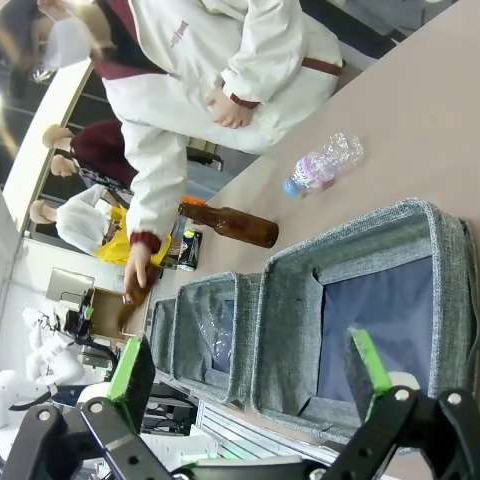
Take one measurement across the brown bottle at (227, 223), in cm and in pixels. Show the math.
True span ≈ 5.0 cm
Edge pixels: (224, 235), (232, 209)
Apparent span = √((232 − 224)² + (235 − 209)²) = 27 px
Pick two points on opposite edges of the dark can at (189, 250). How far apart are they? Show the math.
True span ≈ 13.5 cm
Edge pixels: (186, 270), (194, 229)
Apparent span = √((194 − 186)² + (270 − 229)²) = 42 px
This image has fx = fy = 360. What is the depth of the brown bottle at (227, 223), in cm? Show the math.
Depth = focal length × true span ÷ apparent span = 360 × 5.0 ÷ 27 = 66.7 cm
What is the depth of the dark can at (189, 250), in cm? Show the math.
Depth = focal length × true span ÷ apparent span = 360 × 13.5 ÷ 42 = 115.7 cm
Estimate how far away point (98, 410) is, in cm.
9.4
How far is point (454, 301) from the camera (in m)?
0.260
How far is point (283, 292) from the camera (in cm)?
52.8
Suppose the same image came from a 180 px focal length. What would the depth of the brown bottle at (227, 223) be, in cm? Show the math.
Depth = focal length × true span ÷ apparent span = 180 × 5.0 ÷ 27 = 33.3 cm
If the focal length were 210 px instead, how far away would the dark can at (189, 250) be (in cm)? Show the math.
Depth = focal length × true span ÷ apparent span = 210 × 13.5 ÷ 42 = 67.5 cm
